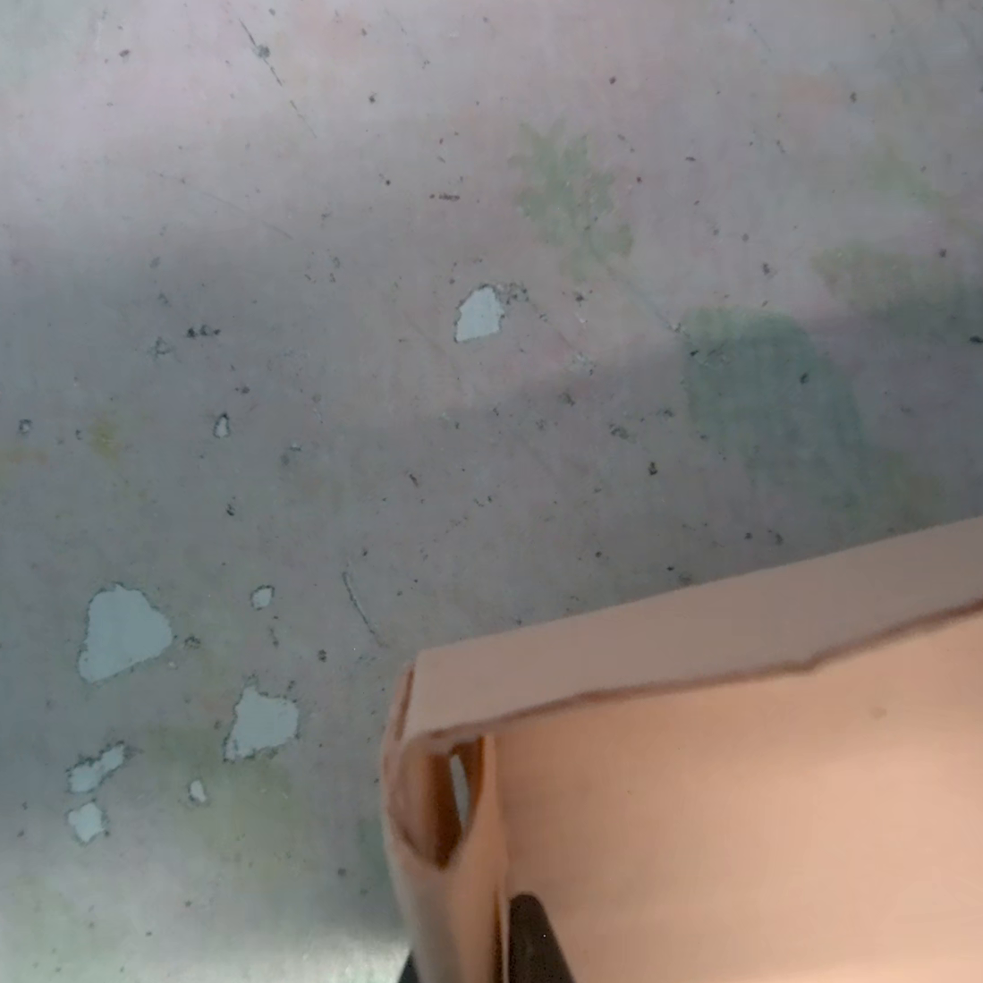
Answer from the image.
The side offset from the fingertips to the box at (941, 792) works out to 89 millimeters to the right.
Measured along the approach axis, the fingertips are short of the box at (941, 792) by 23 millimeters.
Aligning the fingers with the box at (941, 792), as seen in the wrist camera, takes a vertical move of 2 millimeters up.
